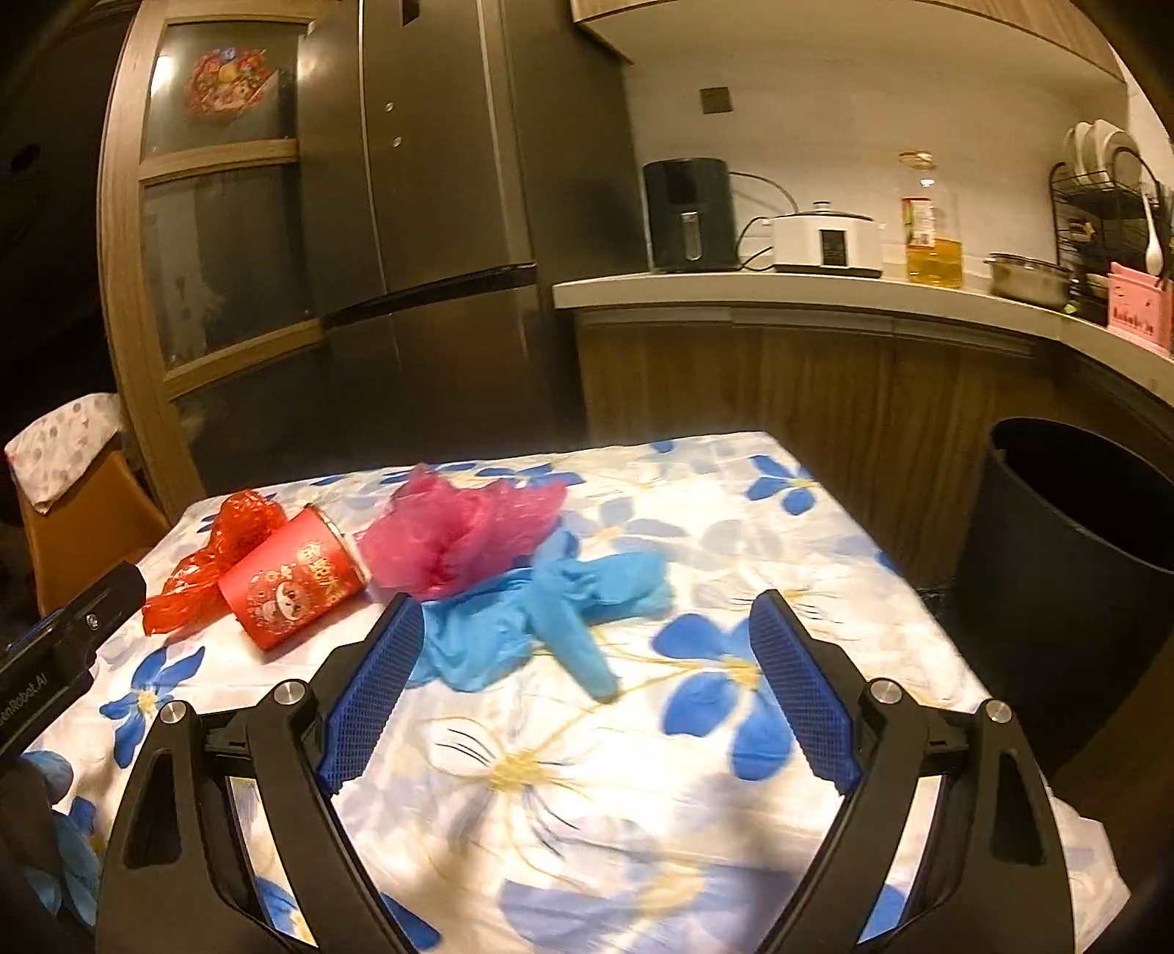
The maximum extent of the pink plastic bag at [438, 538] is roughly 0.093 m.
